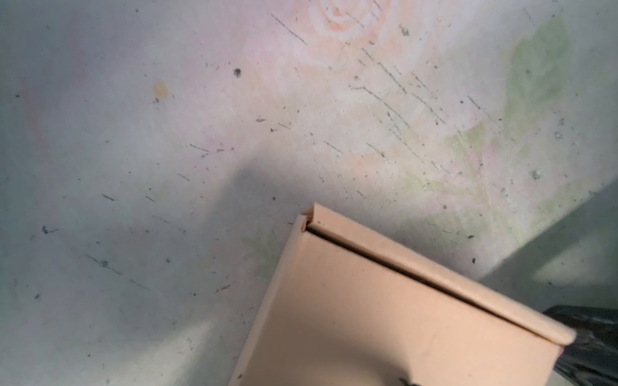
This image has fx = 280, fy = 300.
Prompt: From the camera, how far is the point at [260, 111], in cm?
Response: 12.3 cm.

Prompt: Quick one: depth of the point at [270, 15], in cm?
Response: 12.5 cm.

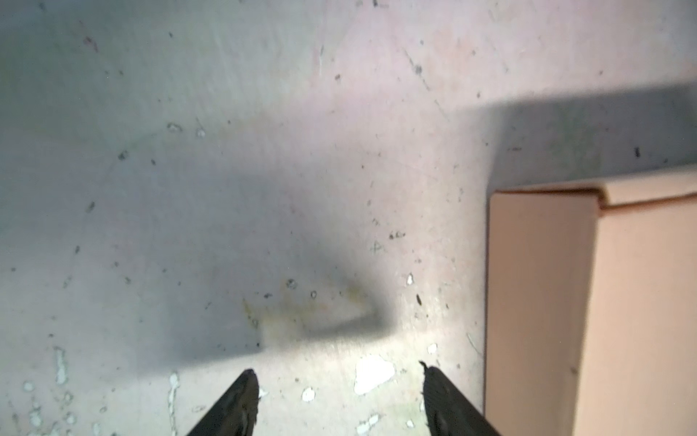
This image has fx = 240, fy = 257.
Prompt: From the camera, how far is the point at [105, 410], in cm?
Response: 10.7 cm.

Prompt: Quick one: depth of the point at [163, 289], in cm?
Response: 10.0 cm.

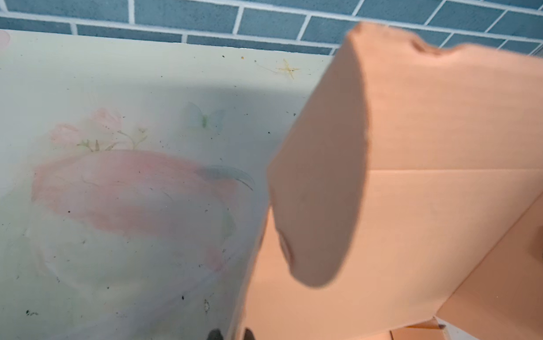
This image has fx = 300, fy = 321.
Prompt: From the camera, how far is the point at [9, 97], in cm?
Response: 23.2 cm.

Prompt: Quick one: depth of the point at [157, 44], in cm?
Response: 32.9 cm.

